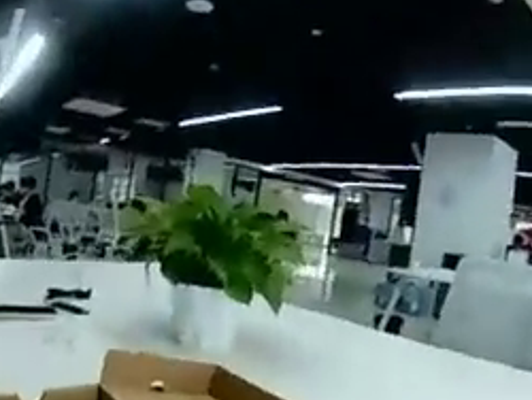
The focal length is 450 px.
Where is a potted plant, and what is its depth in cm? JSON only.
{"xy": [226, 252], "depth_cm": 85.5}
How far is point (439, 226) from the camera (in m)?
5.166
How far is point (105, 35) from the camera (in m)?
3.633
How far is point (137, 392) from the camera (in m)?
0.432
